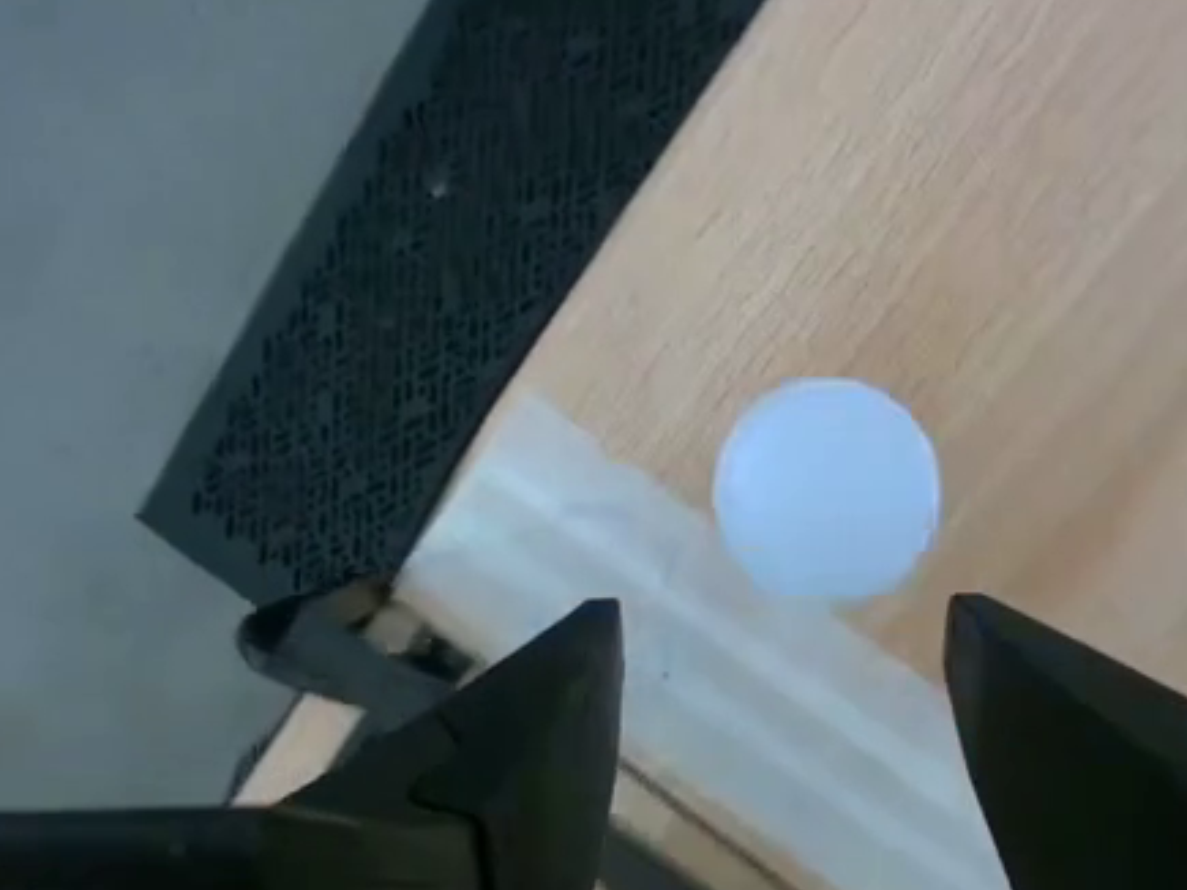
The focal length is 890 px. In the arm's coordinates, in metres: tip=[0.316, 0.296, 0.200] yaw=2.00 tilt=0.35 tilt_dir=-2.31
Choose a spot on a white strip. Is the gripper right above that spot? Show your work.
White strip: at (721, 697)
Going straight down, the gripper lands at: (800, 575)
Error right in the image ≈ -0.015 m
Error up in the image ≈ -0.024 m
Image right, in the arm's axes = (cos(yaw), sin(yaw)) = (cos(2.00), sin(2.00)) = (-0.416, 0.909)
Image up, in the arm's axes = (-sin(yaw), cos(yaw)) = (-0.909, -0.416)
Move = error right · image right + error up · image up = -0.015 · (-0.416, 0.909) + (-0.024) · (-0.909, -0.416) = (0.028, -0.004) m
Goal = tip + move = (0.316, 0.296) + (0.028, -0.004) = (0.344, 0.292) m
Distance to move = √(0.028² + (-0.004)²) = 0.028 m
Lined up (within 0.02 m)? 0.028 ≥ 0.02, so no
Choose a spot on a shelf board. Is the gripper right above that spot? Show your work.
Shelf board: at (1131, 309)
Going straight down, the gripper lands at: (800, 575)
Error right in the image ≈ 0.057 m
Error up in the image ≈ 0.049 m
Image right, in the arm's axes = (cos(yaw), sin(yaw)) = (cos(2.00), sin(2.00)) = (-0.416, 0.909)
Image up, in the arm's axes = (-sin(yaw), cos(yaw)) = (-0.909, -0.416)
Move = error right · image right + error up · image up = 0.057 · (-0.416, 0.909) + 0.049 · (-0.909, -0.416) = (-0.068, 0.031) m
Goal = tip + move = (0.316, 0.296) + (-0.068, 0.031) = (0.248, 0.327) m
Distance to move = √((-0.068)² + 0.031²) = 0.075 m
Lined up (within 0.02 m)? 0.075 ≥ 0.02, so no
